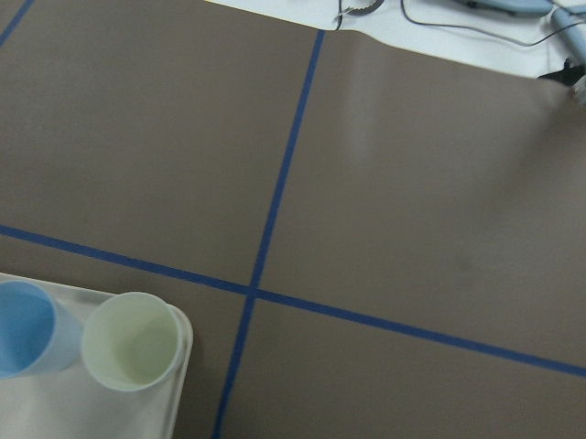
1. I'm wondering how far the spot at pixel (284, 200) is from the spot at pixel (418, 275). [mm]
Approximately 172 mm.
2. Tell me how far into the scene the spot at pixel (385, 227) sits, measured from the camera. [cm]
Approximately 48.7 cm.
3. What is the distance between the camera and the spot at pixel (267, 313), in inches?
Approximately 17.2 in.
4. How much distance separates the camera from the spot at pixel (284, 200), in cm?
Approximately 49.0 cm.
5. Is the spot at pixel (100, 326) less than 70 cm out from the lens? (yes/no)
Yes.
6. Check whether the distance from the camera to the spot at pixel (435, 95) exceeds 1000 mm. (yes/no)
No.
